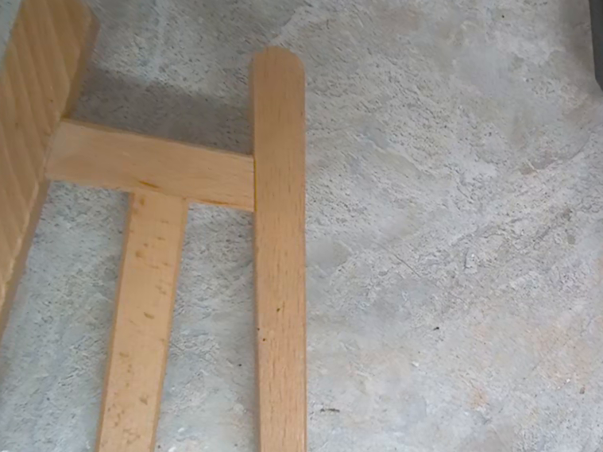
**Question:** Is the spot at x=79, y=217 nearer the camera than the spot at x=111, y=132, or is it the reverse?
(A) the spot at x=111, y=132 (B) the spot at x=79, y=217
**Answer:** (A) the spot at x=111, y=132

**Question:** Say the depth of the spot at x=453, y=348.
(A) 45 centimetres (B) 81 centimetres (C) 14 centimetres (D) 25 centimetres
**Answer:** (D) 25 centimetres

**Question:** What distance separates the spot at x=300, y=133 from the camera?
(A) 14 centimetres (B) 20 centimetres (C) 29 centimetres
**Answer:** (B) 20 centimetres

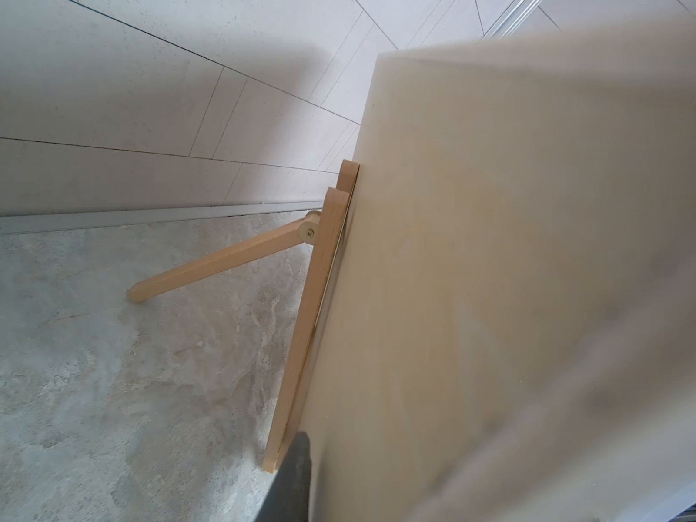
**Question:** Is the spot at x=290, y=159 nearer the camera than the spot at x=202, y=68, or is it the reverse?
(A) the spot at x=290, y=159 (B) the spot at x=202, y=68
**Answer:** (B) the spot at x=202, y=68

**Question:** Say the depth of the spot at x=246, y=102.
(A) 37 centimetres (B) 78 centimetres
**Answer:** (A) 37 centimetres

**Question:** What distance separates the spot at x=225, y=106 from the camera?
(A) 73 centimetres (B) 35 centimetres
**Answer:** (B) 35 centimetres

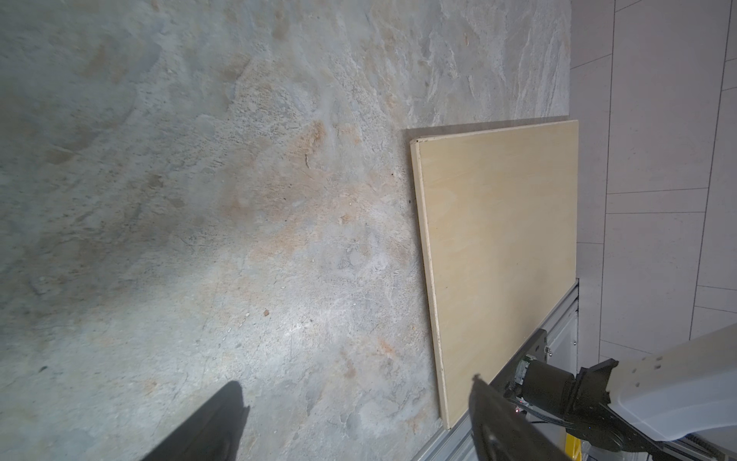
**Question:** Is the spot at x=225, y=260 nearer the camera than the spot at x=363, y=356, or is it the reverse?
(A) the spot at x=225, y=260 (B) the spot at x=363, y=356
**Answer:** (A) the spot at x=225, y=260

**Question:** Say the depth of the spot at x=646, y=220.
(A) 48 centimetres (B) 23 centimetres (C) 99 centimetres
**Answer:** (A) 48 centimetres

**Question:** What distance separates the spot at x=665, y=163 from the camera?
(A) 25 centimetres (B) 44 centimetres
**Answer:** (B) 44 centimetres

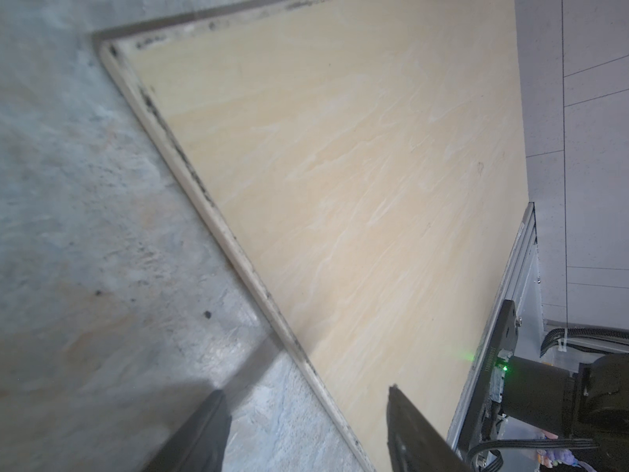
**Question:** Is the spot at x=409, y=220 nearer the camera than the spot at x=463, y=196, or is it the reverse?
(A) the spot at x=463, y=196 (B) the spot at x=409, y=220
**Answer:** (B) the spot at x=409, y=220

**Question:** Say the depth of the spot at x=586, y=227.
(A) 44 centimetres (B) 21 centimetres (C) 96 centimetres (D) 207 centimetres
**Answer:** (A) 44 centimetres

**Question:** What distance separates the spot at x=467, y=329 from the camera?
(A) 14 centimetres (B) 85 centimetres (C) 25 centimetres (D) 46 centimetres
**Answer:** (C) 25 centimetres

